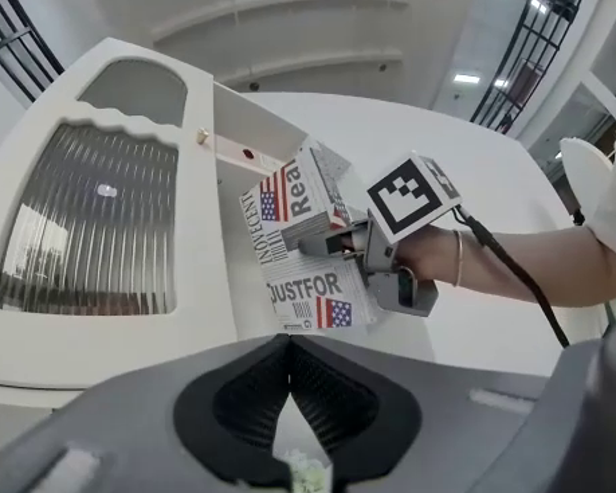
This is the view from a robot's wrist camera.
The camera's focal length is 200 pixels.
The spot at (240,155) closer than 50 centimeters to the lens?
Yes
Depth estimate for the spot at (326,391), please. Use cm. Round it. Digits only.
8
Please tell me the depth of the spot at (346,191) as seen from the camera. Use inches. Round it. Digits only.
36
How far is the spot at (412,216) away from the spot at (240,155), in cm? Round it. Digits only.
33
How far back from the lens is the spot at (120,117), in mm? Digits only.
184
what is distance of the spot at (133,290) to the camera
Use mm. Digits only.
152
